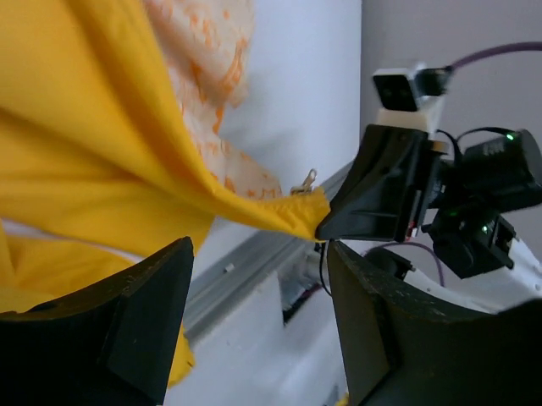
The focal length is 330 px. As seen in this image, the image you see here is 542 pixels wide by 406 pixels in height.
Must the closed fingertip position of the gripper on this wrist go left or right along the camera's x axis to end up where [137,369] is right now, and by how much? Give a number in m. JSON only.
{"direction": "left", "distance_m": 0.031}

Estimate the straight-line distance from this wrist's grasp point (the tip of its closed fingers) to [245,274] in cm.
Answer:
32.9

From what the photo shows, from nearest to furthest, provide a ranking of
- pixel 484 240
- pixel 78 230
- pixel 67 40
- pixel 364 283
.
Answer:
1. pixel 364 283
2. pixel 67 40
3. pixel 78 230
4. pixel 484 240

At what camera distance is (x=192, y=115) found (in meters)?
0.329

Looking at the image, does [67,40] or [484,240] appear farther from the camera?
[484,240]

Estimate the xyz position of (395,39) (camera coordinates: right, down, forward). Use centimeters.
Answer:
(23.5, -31.9, 63.8)

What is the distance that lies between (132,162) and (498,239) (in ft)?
1.241

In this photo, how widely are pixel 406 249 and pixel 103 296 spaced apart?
84.9 centimetres

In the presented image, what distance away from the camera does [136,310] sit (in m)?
0.090

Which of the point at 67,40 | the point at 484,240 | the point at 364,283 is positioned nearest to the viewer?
the point at 364,283

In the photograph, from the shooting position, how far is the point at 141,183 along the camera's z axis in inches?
11.05

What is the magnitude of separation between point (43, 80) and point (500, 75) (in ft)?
2.184

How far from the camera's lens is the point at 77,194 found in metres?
0.241

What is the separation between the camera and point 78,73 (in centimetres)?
20.3

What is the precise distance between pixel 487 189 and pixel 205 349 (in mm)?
366

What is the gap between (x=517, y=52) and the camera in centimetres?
54.3

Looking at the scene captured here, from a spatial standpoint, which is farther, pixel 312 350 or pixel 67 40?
pixel 312 350

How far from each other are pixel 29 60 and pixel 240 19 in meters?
0.202

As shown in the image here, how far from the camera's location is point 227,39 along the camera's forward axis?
305mm

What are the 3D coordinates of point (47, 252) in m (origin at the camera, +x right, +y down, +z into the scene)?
(-0.161, 0.035, 0.233)

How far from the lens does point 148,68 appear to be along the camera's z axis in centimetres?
21.2

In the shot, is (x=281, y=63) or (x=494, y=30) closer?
(x=281, y=63)

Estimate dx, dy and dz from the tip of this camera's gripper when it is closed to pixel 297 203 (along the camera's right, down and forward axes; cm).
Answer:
(2.7, -1.9, 13.1)

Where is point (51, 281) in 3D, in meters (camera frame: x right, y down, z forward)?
(-0.151, 0.053, 0.223)

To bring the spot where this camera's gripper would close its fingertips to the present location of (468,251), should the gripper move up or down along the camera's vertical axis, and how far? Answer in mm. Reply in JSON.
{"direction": "down", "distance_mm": 32}

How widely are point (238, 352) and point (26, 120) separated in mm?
393

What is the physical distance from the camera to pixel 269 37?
1.343ft
